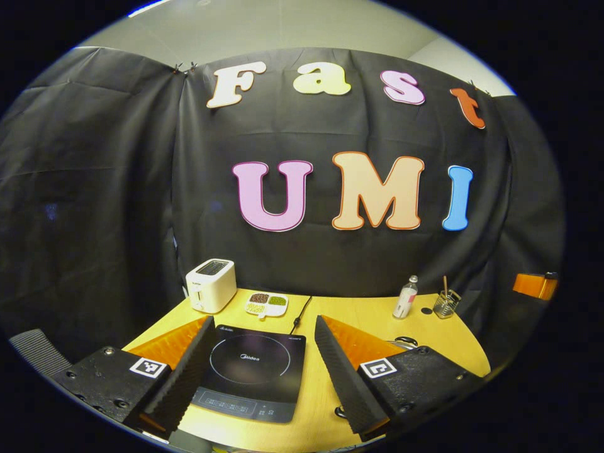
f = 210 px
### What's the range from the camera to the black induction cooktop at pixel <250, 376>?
Close to 30.9 centimetres.

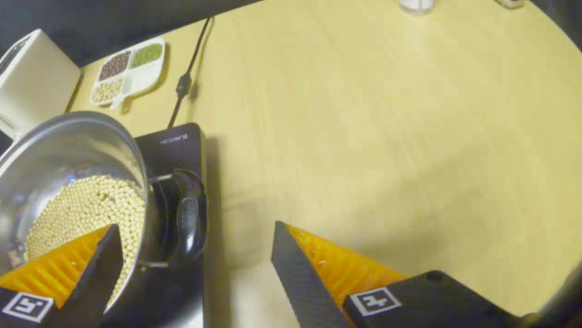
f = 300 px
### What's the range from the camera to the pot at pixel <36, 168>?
Close to 24.6 centimetres.

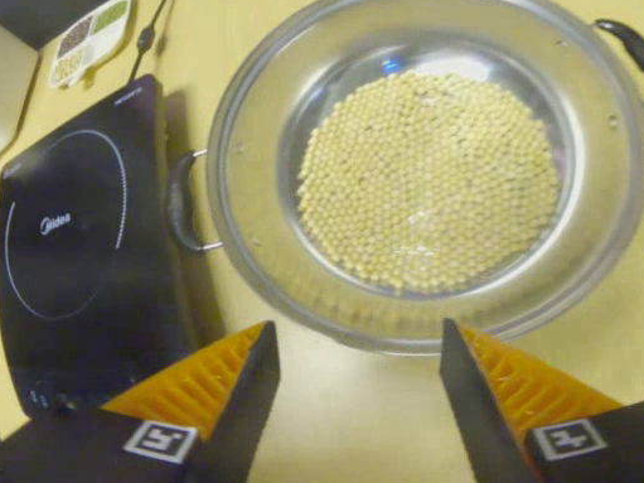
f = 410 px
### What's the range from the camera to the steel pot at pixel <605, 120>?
Close to 20.1 centimetres.

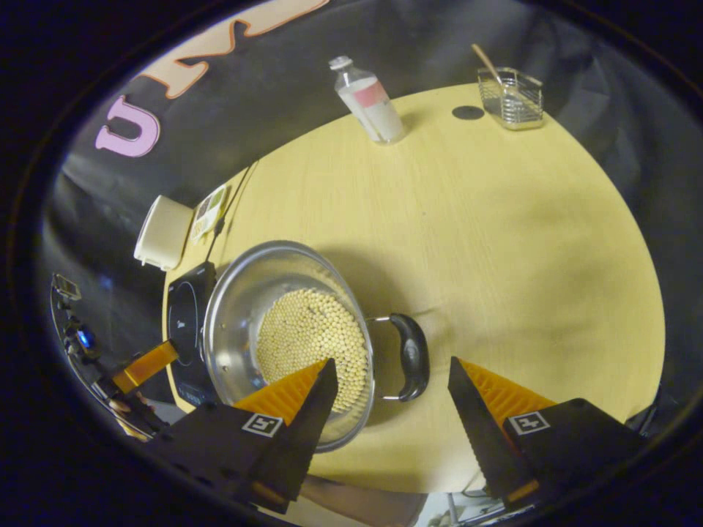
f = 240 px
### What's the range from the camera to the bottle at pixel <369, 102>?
Close to 24.3 centimetres.

